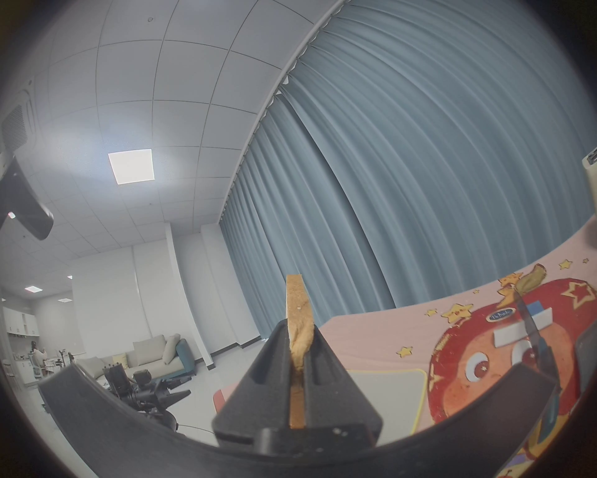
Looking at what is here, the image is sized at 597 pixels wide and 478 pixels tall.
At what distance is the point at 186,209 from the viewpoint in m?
2.698

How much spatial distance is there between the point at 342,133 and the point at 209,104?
1.460 metres

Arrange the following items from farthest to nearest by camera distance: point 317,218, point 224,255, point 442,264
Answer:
point 224,255 → point 317,218 → point 442,264

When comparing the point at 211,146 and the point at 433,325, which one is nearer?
the point at 433,325

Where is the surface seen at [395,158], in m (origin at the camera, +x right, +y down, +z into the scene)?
(0.565, -0.465, 0.795)

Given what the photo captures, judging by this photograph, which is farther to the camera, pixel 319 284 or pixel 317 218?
pixel 319 284

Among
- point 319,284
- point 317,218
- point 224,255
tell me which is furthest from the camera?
point 224,255

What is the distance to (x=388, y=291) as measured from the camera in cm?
98.1

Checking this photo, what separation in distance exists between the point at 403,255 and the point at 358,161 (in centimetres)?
67.1

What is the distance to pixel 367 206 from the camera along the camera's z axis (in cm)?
100.1

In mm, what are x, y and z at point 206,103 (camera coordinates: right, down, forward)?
(-969, -1431, 1247)

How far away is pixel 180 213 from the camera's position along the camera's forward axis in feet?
8.977

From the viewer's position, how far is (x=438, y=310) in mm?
327

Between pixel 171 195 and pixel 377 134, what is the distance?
114.94 inches

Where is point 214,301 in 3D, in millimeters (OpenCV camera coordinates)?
(-1830, 1376, 3154)

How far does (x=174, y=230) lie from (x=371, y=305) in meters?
3.950

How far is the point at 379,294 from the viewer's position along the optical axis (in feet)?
3.262

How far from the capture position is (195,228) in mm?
3476

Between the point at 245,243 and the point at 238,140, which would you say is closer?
the point at 238,140

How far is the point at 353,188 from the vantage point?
103.3cm

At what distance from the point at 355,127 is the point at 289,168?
760 mm

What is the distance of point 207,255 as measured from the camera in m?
3.269

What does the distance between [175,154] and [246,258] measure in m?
1.919
